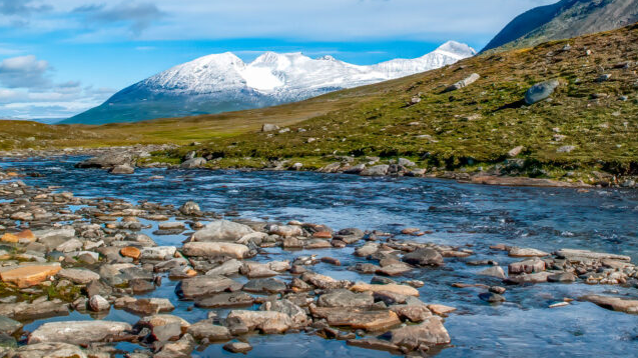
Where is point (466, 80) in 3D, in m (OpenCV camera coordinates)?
(18.37, -12.27, 70.18)

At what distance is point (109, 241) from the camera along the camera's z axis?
69.1 feet

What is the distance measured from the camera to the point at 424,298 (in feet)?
48.3

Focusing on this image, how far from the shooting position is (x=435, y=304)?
14066 mm

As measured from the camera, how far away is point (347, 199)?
3388 cm

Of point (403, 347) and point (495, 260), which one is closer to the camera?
point (403, 347)

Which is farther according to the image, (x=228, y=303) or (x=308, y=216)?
(x=308, y=216)

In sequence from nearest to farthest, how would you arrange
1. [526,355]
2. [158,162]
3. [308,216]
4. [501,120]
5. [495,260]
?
[526,355]
[495,260]
[308,216]
[501,120]
[158,162]

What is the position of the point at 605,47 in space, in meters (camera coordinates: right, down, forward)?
(32.04, -14.71, 61.74)

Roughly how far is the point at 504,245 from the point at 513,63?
59.6m

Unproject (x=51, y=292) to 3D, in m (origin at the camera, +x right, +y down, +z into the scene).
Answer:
(-6.50, 2.77, 14.80)

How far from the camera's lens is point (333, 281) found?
15.6 m

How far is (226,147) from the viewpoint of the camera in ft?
208

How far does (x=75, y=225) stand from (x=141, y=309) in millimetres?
12214

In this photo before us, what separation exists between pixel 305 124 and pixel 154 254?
174 ft

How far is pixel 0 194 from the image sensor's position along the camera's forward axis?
36.0 meters

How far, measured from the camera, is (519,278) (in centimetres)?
1618

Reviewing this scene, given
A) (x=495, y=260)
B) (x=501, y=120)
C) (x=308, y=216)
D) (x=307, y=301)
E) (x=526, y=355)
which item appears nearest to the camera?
(x=526, y=355)

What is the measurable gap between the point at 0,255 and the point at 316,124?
2066 inches

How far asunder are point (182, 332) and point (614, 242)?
622 inches

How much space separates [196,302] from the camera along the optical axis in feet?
47.6

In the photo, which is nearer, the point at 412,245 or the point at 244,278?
the point at 244,278

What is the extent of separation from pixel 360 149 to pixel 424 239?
29405mm
